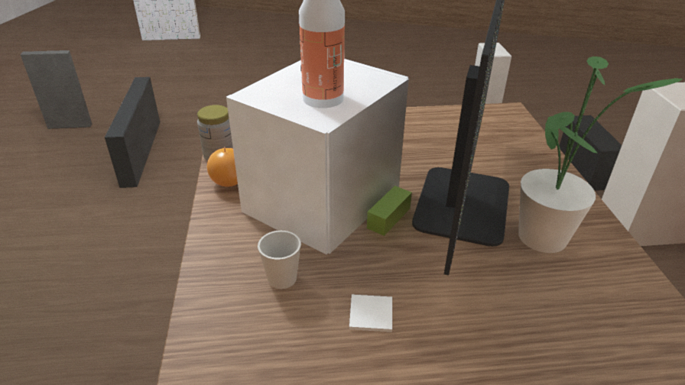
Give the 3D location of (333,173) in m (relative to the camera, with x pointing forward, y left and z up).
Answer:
(0.841, 0.014, 0.030)

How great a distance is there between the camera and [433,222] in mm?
987

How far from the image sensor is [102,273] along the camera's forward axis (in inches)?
74.17

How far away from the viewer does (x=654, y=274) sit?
89.6cm

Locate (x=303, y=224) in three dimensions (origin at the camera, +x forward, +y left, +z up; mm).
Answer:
(925, 69, -56)

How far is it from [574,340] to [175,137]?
2273 mm

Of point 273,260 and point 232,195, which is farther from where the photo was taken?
point 232,195

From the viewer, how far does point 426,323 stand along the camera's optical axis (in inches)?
31.77

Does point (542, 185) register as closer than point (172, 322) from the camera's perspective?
No

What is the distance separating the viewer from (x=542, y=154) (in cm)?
120.3

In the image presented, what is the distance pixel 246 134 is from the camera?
895 mm

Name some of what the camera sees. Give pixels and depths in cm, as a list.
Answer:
- jar (214, 129): 110.3 cm
- monitor (482, 187): 108.0 cm
- tile (371, 313): 81.3 cm
- block (388, 210): 96.7 cm

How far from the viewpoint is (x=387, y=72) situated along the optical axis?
37.90 inches

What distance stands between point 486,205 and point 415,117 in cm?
39.3

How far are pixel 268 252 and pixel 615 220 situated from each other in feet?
2.183

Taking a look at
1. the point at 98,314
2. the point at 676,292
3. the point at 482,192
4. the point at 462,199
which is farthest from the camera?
the point at 98,314

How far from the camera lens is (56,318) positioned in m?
1.718

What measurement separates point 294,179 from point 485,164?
49.3cm
